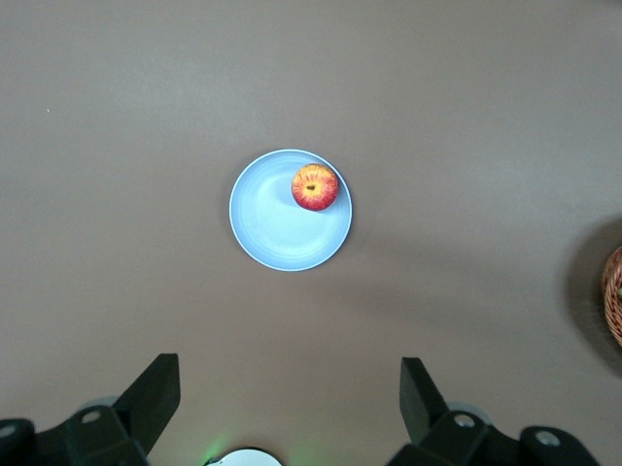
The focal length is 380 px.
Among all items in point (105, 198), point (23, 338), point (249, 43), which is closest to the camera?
point (249, 43)

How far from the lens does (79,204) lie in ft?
2.091

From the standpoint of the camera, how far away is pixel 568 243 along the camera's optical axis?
645 millimetres

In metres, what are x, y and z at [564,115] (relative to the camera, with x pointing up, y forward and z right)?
(0.199, 0.606, 0.406)

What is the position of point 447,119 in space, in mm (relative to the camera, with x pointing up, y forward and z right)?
(191, 609, 217)

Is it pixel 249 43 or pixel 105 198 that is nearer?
pixel 249 43

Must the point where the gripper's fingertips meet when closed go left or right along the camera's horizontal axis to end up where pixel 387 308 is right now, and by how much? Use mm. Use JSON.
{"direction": "right", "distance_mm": 140}

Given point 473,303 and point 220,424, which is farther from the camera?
point 220,424

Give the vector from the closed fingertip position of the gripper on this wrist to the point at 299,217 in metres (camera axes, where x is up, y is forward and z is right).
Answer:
(0.095, 0.472, -0.014)

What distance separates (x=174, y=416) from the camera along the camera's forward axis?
71.1 centimetres

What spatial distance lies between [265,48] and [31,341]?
665 millimetres

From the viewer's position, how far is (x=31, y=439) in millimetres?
98

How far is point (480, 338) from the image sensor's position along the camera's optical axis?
678 millimetres

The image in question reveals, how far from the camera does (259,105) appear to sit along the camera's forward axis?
607mm

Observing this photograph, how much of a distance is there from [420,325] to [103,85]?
0.670 metres

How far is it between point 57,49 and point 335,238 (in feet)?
1.760

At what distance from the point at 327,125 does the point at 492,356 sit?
0.508 metres

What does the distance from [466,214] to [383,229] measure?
14.2 cm

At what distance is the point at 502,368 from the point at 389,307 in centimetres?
24.5

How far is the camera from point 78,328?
2.227ft

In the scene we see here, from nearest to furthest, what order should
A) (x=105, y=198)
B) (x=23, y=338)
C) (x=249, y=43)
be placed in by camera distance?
(x=249, y=43) → (x=105, y=198) → (x=23, y=338)

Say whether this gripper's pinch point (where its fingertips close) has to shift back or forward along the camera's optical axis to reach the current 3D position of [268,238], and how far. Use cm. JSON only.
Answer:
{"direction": "forward", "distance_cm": 47.7}

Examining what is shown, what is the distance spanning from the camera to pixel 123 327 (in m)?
0.678

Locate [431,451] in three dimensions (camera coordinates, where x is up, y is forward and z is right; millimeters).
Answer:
(-50, 88, 28)

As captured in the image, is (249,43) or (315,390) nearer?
(249,43)

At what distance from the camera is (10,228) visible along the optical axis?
2.118ft

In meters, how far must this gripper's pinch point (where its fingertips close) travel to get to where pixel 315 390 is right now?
0.579
